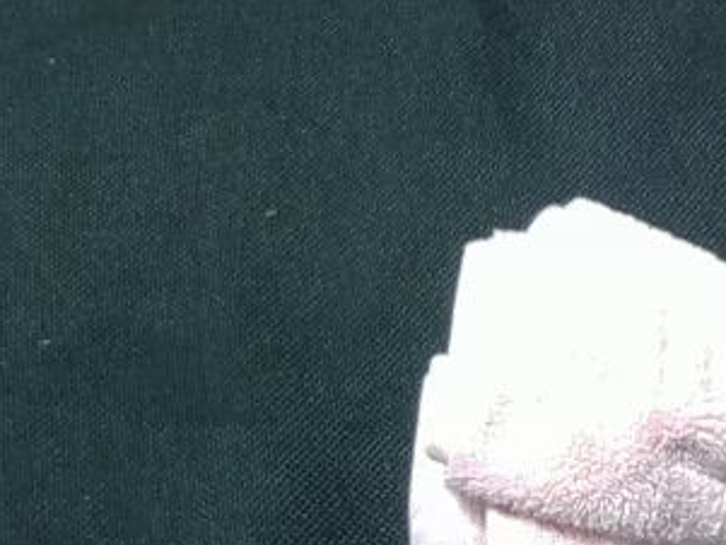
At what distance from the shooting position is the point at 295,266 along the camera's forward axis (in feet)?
1.36

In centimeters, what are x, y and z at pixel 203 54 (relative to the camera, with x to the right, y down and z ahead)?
(-5.0, -6.8, 45.4)

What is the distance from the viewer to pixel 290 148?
1.430 ft

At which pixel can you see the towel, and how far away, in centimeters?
(710,447), 30.9 centimeters

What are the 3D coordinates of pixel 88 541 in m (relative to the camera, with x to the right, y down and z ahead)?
(-0.070, 0.068, 0.369)

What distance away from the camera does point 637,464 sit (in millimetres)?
307

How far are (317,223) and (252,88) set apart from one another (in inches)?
2.11

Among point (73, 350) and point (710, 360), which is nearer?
point (710, 360)

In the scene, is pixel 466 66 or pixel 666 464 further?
pixel 466 66

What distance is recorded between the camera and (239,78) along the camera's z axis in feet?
1.47

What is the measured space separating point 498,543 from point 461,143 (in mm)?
155

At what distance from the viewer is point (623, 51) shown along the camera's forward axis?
458 mm

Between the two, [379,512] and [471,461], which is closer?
[471,461]

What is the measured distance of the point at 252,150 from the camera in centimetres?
43.5

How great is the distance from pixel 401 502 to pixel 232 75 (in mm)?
149

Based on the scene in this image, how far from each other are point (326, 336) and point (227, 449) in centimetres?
4.3

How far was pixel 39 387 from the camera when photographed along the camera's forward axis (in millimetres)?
393

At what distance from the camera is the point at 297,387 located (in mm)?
394
